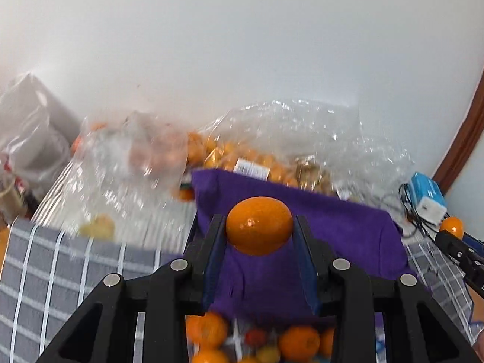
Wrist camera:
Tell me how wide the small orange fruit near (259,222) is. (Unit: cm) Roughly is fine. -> 3 cm
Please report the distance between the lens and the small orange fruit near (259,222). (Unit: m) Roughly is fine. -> 0.10 m
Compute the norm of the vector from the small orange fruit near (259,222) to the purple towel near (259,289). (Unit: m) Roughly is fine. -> 0.18 m
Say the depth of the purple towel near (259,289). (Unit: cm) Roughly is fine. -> 23 cm
